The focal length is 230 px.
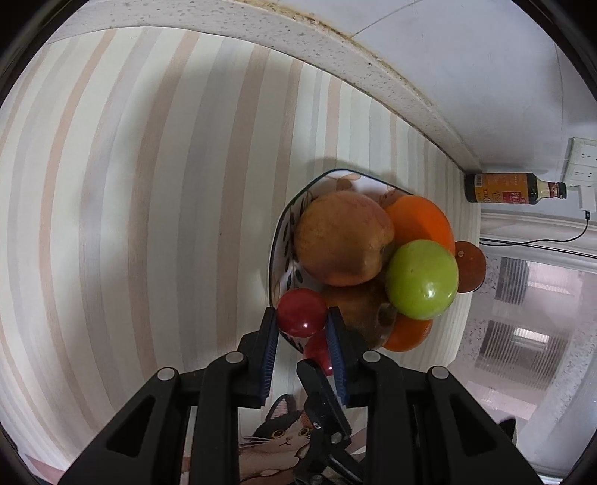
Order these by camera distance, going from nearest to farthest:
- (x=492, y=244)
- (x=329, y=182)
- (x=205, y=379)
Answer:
1. (x=205, y=379)
2. (x=329, y=182)
3. (x=492, y=244)

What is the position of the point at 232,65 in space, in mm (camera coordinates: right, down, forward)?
(-53, -148, 130)

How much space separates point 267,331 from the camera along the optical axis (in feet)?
0.319

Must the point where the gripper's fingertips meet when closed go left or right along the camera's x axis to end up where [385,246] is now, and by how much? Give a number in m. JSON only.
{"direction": "right", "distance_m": 0.051}

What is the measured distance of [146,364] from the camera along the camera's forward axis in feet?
0.411

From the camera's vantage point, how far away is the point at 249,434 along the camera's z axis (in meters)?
0.177

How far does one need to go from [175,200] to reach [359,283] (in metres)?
0.128

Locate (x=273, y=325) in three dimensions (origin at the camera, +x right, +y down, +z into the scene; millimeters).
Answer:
(-13, 35, 107)

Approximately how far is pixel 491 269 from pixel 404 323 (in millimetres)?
609

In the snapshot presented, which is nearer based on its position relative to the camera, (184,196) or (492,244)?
(184,196)

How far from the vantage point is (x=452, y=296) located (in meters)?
0.122

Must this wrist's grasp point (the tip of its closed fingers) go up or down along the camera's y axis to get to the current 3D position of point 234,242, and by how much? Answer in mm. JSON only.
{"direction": "up", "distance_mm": 43}

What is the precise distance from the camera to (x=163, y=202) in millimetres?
125

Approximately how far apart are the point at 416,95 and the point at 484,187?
28.0 cm

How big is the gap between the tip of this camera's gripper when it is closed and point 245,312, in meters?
0.054

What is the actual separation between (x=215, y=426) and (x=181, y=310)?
0.366ft

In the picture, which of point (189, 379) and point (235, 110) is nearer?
point (189, 379)

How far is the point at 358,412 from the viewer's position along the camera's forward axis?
0.879ft

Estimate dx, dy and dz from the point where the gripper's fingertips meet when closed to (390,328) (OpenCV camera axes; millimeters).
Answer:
(67, 21, 23)

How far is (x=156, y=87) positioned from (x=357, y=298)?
0.206 meters

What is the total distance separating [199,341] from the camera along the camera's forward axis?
0.147 m

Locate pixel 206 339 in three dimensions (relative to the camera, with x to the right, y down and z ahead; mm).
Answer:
(-69, 63, 150)

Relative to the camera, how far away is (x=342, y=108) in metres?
0.189

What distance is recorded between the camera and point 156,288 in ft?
0.420

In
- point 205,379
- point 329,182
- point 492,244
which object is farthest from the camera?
point 492,244

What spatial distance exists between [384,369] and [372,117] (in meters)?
0.244

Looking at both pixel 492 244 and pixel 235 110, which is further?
pixel 492 244
